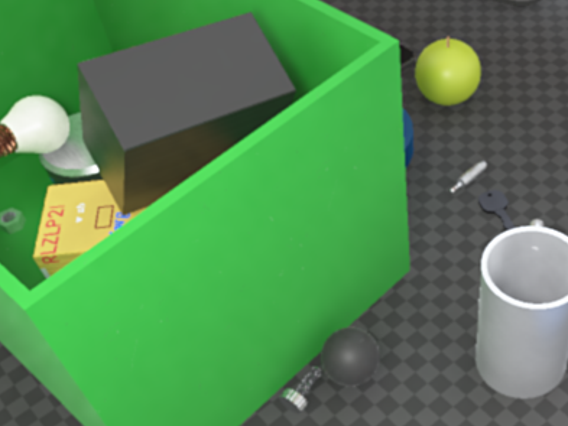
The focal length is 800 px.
What distance is the bulb located at [23, 130] from the camera at? Reply in plain English. -> Roughly 71.2 cm.
What's the z-distance of the nut located at [10, 221] from the camera? Reply in plain English. -> Roughly 73.3 cm from the viewpoint.
Estimate how far from the lens pixel [242, 390] is. Reply in plain English. -> Roughly 55.5 cm from the viewpoint.
Is the mug located at [525, 331] further away from the camera than pixel [44, 98]? Reply YES or NO. -> NO
Measure the bulb located at [23, 130] to the mug located at [525, 331], straight line. Reply in plain English. -> roughly 44.9 cm
